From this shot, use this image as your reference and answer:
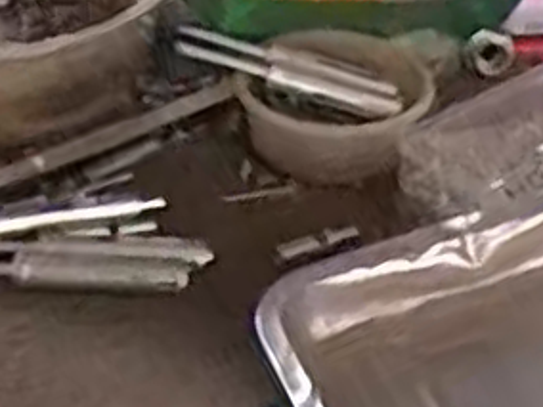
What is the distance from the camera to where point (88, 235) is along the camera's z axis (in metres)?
0.654

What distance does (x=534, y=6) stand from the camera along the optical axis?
32.50 inches

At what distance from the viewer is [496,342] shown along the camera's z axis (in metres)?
0.600

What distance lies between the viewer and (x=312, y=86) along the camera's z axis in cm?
73.9

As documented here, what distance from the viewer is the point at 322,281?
0.602m

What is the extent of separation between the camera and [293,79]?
0.737m

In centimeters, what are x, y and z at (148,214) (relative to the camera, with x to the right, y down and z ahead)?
(-6.8, 0.6, 67.6)

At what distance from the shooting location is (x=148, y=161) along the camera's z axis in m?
0.724

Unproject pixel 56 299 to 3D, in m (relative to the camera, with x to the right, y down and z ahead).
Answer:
(-0.109, 0.049, 0.625)

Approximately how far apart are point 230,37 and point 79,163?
4.78 inches

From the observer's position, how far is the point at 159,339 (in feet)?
2.002

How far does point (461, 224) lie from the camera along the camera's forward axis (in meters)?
0.613

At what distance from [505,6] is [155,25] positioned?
23.5cm

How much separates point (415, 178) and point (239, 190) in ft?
0.339

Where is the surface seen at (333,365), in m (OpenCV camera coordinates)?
(0.030, 0.079, 0.595)

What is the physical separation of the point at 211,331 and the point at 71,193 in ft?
0.417

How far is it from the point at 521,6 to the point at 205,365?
365 mm
